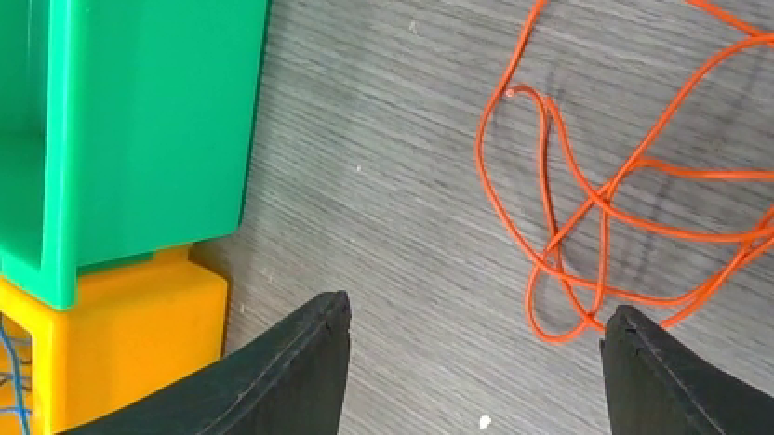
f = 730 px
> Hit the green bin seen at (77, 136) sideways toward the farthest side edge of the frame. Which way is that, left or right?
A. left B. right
B
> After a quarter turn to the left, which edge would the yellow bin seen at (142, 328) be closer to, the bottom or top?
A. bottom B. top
A
